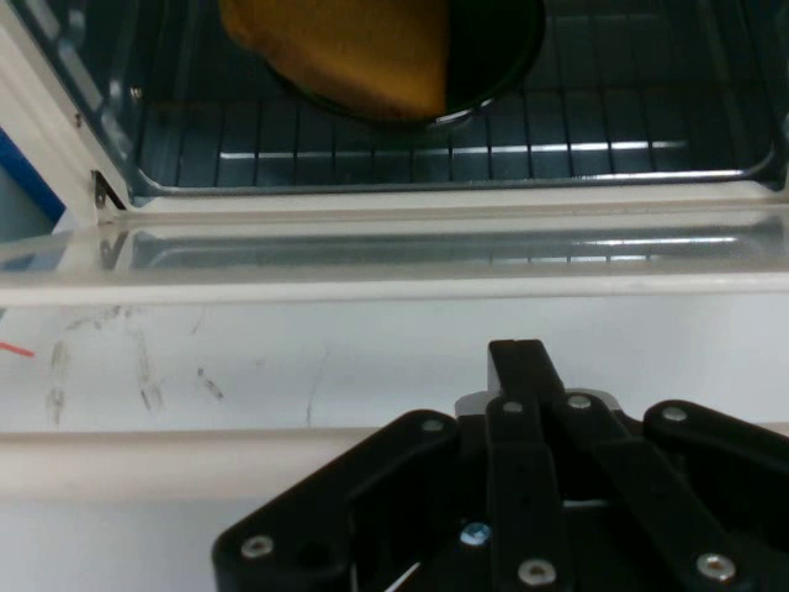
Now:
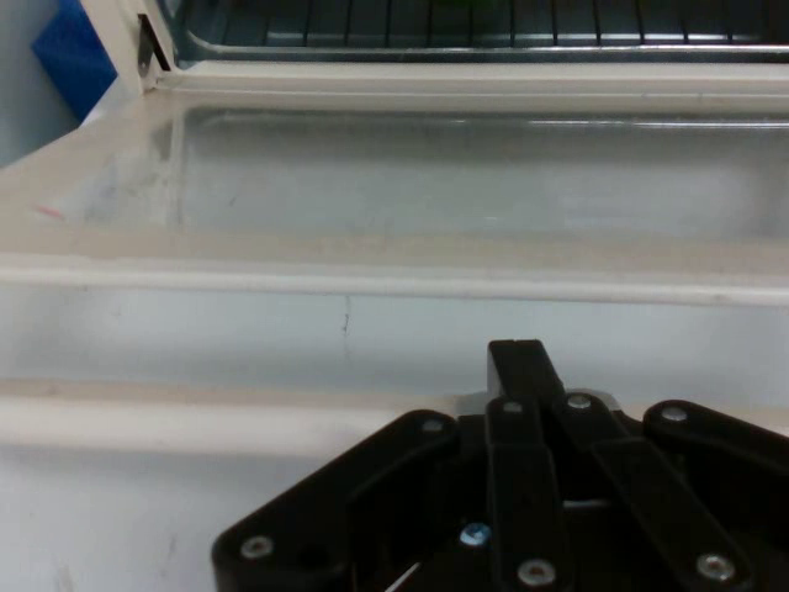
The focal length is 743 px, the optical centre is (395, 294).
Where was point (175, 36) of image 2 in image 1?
[128, 176]
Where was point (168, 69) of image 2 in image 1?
[123, 208]
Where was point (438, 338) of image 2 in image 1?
hidden
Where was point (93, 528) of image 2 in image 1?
out of view
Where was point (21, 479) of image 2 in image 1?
out of view
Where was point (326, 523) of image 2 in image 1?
on the gripper
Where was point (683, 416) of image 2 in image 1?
on the gripper
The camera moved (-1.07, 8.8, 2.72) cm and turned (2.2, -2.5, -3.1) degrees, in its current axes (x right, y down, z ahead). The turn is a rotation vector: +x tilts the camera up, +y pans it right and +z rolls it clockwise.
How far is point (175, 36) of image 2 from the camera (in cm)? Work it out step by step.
Same point in image 1: (128, 176)
Lens distortion: small
Corrected for the turn = (128, 176) rotated by (-2.2, 2.5, 3.1) degrees = (171, 193)
Shift in y = 193 − 36 = 157 px
Pixels from centre = 193 − 294 = -101 px
Depth = (focal length × move down − pixels from centre × move ahead) / shift = (743 × 8.8 − (-101) × 2.72) / 157 = (6538.4 − (-274.72)) / 157 = 6813.12 / 157 = 43.4 cm
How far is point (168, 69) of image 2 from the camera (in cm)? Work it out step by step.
Same point in image 1: (123, 208)
Lens distortion: small
Corrected for the turn = (123, 208) rotated by (-2.2, 2.5, 3.1) degrees = (164, 224)
Shift in y = 224 − 69 = 155 px
Pixels from centre = 224 − 294 = -70 px
Depth = (focal length × move down − pixels from centre × move ahead) / shift = (743 × 8.8 − (-70) × 2.72) / 155 = (6538.4 − (-190.4)) / 155 = 6728.8 / 155 = 43.4 cm
